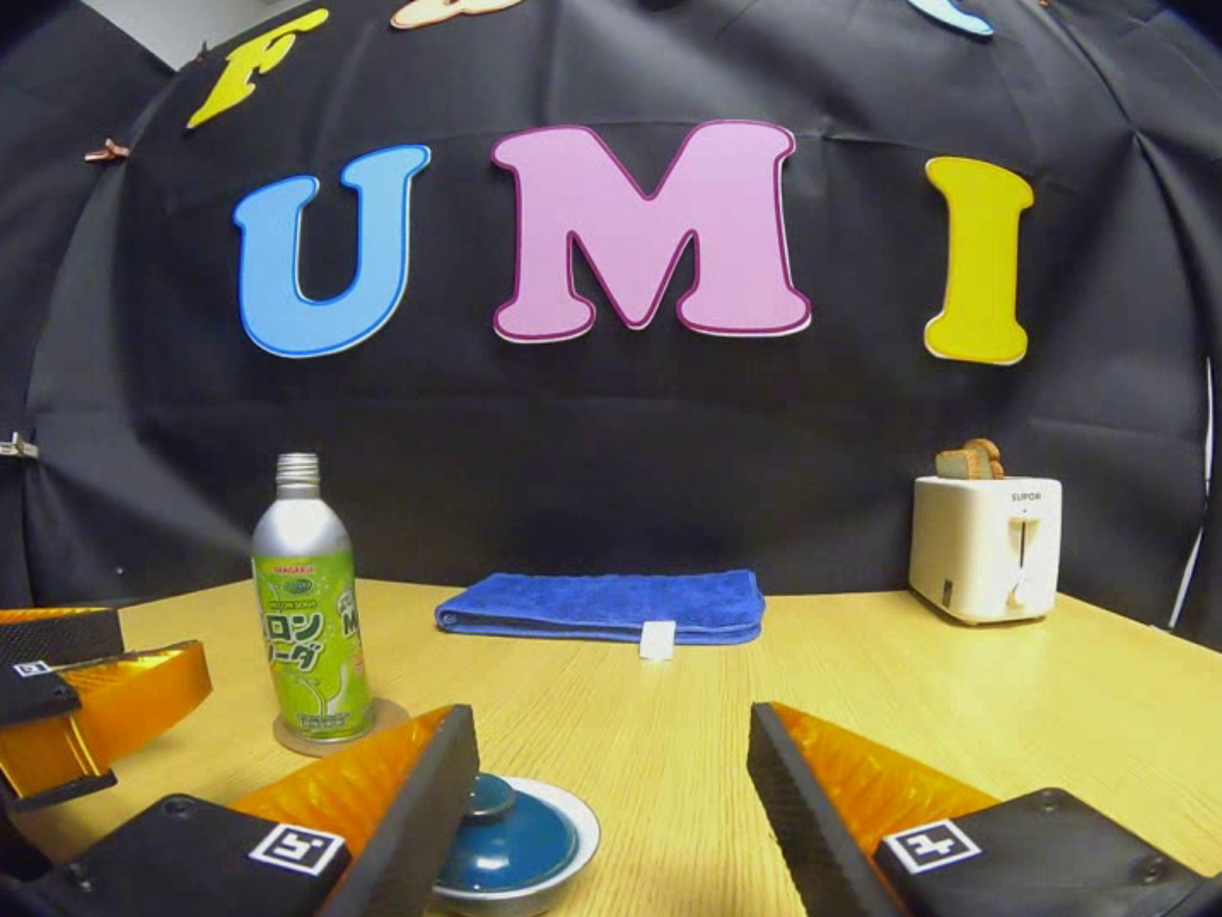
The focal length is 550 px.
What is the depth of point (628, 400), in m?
0.686
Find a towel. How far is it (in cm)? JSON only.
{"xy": [536, 607], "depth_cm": 60.5}
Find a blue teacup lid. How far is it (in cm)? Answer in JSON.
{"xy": [514, 846], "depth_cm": 14.0}
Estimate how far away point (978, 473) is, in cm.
52.2
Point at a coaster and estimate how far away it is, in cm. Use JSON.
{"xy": [384, 712], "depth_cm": 34.4}
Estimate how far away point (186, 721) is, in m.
0.276
